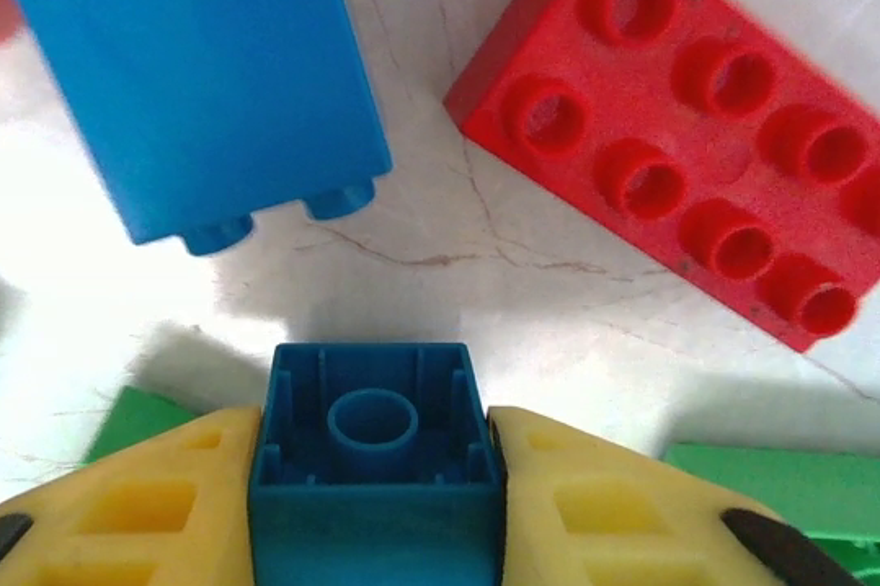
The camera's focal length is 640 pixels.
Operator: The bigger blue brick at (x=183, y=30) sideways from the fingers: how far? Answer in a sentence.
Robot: Seen from the wrist camera, the bigger blue brick at (x=183, y=30) is offset from the fingertips by 20 mm to the left.
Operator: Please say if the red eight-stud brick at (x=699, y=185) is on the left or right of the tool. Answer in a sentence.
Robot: With respect to the fingers, the red eight-stud brick at (x=699, y=185) is located on the right.
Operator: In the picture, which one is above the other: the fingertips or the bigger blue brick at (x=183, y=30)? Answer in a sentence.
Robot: In the picture, the bigger blue brick at (x=183, y=30) is above the fingertips.
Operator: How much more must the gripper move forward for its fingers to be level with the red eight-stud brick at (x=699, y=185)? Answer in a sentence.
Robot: The forward offset of the red eight-stud brick at (x=699, y=185) from the gripper's fingertips along the approach axis is 9 mm.
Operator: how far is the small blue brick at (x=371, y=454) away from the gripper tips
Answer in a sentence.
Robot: The small blue brick at (x=371, y=454) lies roughly 8 mm from the fingertips.
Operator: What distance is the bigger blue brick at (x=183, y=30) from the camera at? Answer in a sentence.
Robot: From the lens, the bigger blue brick at (x=183, y=30) is about 65 mm away.
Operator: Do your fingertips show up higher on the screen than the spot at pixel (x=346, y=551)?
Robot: Yes.
